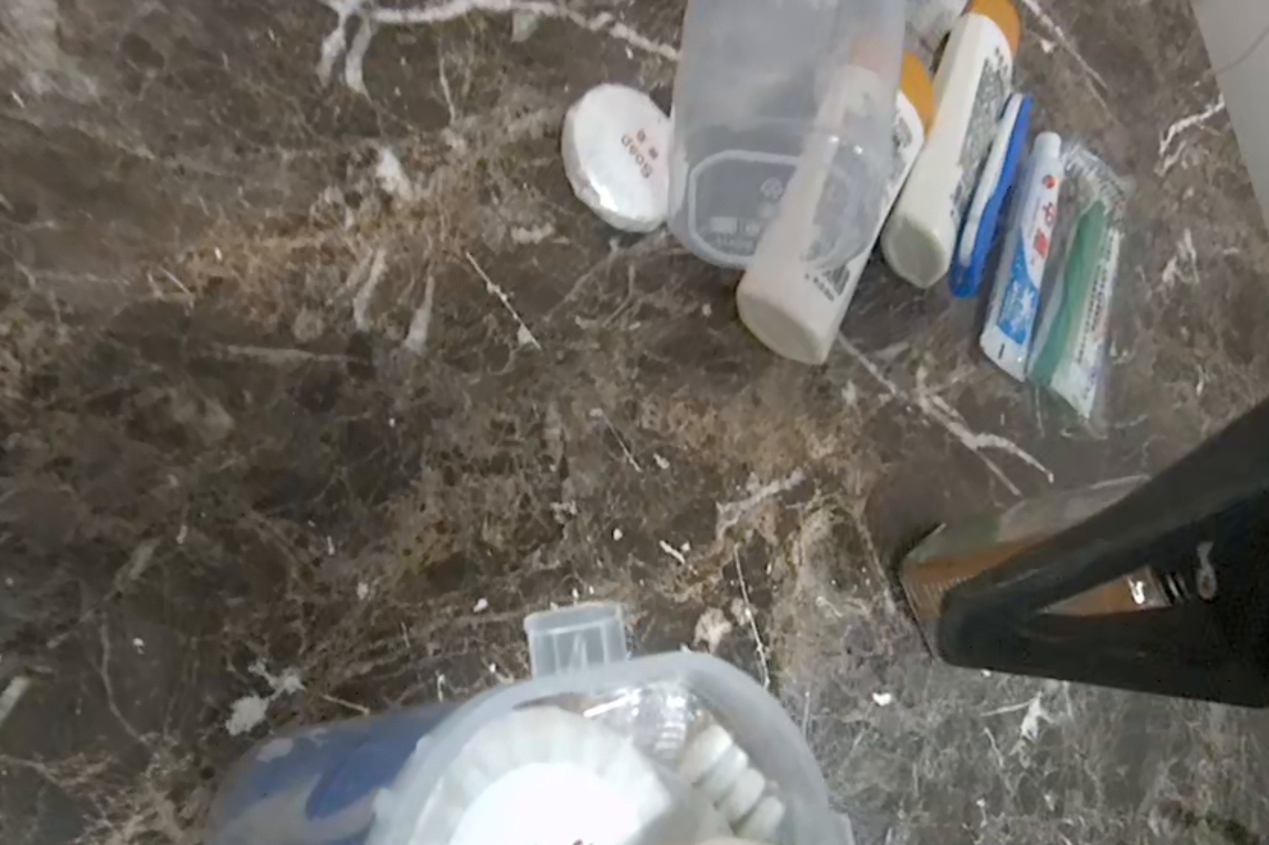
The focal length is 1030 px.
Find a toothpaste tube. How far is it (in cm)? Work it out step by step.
Location: (1036, 206)
Endpoints: (1001, 368), (1053, 132)
Size in pixels = √((1053 - 1001)² + (368 - 132)²) = 242 px
Actual size ≈ 10.6 cm
Distance from the camera = focal length × actual size / size in pixels = 1030 × 10.6 / 242 = 45.1 cm
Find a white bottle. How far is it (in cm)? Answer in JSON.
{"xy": [975, 67], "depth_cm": 40.8}
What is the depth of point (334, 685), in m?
0.264
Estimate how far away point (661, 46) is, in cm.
36.7
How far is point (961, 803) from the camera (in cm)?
37.4
